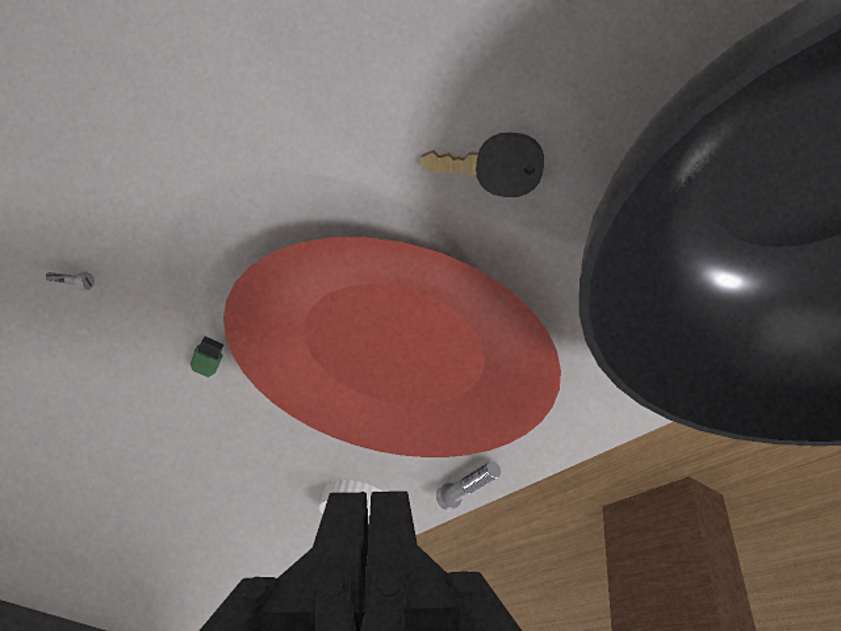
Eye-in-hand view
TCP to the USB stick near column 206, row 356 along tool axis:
0.170 metres
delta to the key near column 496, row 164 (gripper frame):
0.044 metres right, 0.058 metres up, 0.106 metres forward
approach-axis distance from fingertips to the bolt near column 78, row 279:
0.167 metres
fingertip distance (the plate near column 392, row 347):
0.152 metres
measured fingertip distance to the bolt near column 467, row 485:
0.245 metres
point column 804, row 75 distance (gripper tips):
0.175 metres
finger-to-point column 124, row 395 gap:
0.324 metres
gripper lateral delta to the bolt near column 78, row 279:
0.167 metres left
